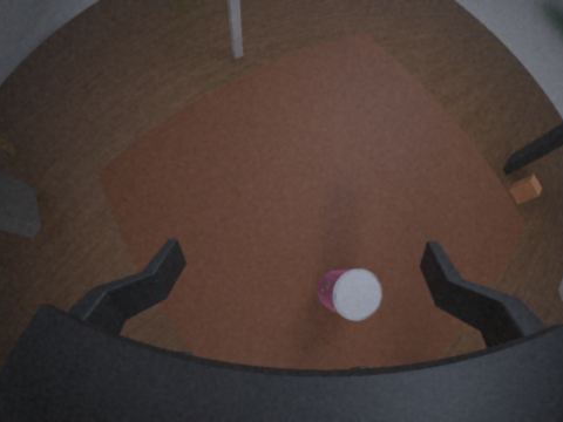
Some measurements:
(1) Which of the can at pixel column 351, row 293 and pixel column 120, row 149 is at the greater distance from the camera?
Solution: It would be pixel column 120, row 149.
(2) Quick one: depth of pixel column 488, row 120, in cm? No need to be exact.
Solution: That's 157 cm.
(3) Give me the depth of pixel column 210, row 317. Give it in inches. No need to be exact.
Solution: It's 15 in away.
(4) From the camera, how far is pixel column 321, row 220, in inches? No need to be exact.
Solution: It's 17 in away.
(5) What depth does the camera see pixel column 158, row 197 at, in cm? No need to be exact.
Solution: Depth: 43 cm.
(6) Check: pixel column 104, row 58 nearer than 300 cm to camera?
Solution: yes
